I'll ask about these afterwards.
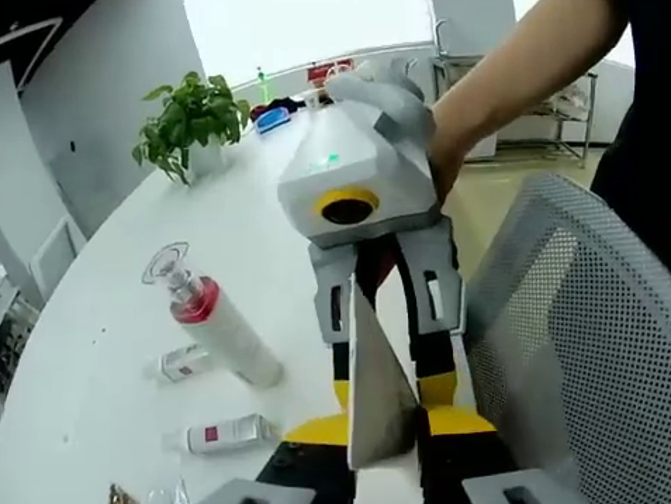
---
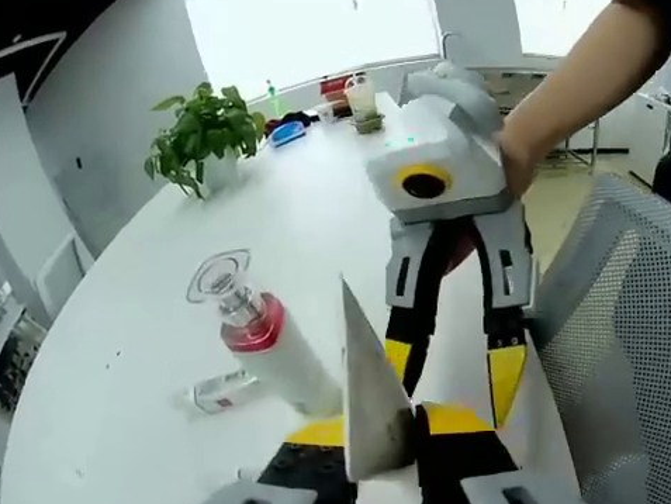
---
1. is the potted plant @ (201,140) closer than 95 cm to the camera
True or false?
True.
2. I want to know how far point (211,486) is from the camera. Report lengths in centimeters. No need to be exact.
It's roughly 20 cm from the lens.
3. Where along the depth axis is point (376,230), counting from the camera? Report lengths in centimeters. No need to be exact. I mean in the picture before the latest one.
I'd say 16 cm.
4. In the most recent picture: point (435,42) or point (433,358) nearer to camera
Point (433,358).
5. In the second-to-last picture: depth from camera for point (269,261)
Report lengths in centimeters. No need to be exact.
Roughly 44 cm from the viewpoint.
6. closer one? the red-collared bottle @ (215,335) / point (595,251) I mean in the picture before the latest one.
Looks like point (595,251).
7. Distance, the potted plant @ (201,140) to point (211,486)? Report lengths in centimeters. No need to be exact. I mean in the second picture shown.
Looks like 77 cm.
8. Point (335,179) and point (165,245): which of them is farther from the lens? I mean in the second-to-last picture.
Point (165,245) is further away.
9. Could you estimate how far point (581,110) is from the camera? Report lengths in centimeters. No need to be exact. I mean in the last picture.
Maybe 15 cm.
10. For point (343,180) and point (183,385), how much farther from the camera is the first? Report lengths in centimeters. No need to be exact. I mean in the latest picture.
The gap is 31 cm.
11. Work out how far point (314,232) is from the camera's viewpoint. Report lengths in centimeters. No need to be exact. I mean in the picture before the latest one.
About 16 cm from the camera.
